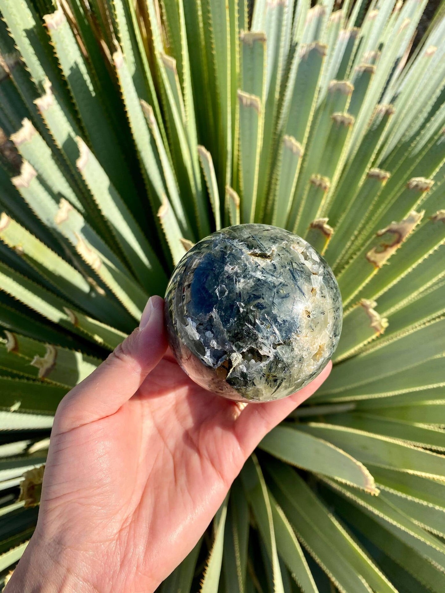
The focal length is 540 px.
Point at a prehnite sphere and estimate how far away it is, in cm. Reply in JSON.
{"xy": [252, 313], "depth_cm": 19.9}
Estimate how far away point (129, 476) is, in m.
0.25
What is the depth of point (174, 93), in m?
0.28
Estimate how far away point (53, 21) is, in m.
0.26
